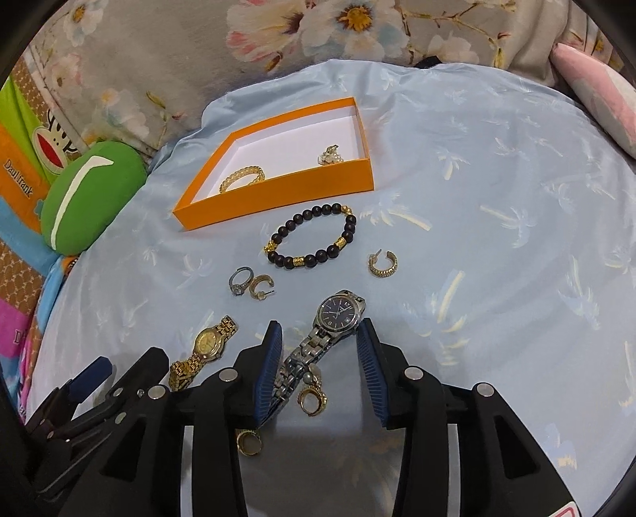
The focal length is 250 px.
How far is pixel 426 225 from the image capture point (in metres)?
0.159

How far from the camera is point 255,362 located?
0.087m

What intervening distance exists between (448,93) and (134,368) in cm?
49.9

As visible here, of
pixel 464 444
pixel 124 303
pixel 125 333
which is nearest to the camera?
pixel 464 444

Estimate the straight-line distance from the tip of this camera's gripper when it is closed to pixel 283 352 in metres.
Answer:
0.024

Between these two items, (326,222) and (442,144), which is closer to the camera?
(326,222)

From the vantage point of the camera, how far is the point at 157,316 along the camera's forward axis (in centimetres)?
18.0

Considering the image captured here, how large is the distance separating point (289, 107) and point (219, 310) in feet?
1.257

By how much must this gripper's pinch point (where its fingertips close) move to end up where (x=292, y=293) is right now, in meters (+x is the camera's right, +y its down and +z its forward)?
(-0.018, -0.020, 0.027)

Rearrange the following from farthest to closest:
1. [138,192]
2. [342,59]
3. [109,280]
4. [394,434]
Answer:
1. [138,192]
2. [342,59]
3. [109,280]
4. [394,434]

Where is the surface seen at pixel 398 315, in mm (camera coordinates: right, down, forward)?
(43, 26, 127)

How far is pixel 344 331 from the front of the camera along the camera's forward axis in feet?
0.408

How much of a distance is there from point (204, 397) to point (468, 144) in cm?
30.3

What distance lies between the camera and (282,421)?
10.7 centimetres

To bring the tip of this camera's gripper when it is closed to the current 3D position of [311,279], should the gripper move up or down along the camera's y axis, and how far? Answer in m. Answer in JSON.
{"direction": "up", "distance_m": 0.029}

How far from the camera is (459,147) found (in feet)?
0.682

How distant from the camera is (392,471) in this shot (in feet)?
0.256

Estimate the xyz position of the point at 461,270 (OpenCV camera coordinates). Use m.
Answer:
(0.085, 0.002, 0.130)

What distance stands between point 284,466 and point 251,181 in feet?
0.891

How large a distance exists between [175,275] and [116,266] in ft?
0.564

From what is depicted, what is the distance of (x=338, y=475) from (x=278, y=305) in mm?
106

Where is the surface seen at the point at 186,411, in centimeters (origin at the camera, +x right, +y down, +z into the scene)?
(-4.4, 4.8, 6.3)

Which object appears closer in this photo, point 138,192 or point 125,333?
point 125,333

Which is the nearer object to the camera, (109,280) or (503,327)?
(503,327)

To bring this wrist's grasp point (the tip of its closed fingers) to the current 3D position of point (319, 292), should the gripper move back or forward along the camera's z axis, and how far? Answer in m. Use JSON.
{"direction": "forward", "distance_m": 0.022}

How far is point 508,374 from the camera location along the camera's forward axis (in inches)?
3.40

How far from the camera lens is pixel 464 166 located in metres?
0.188
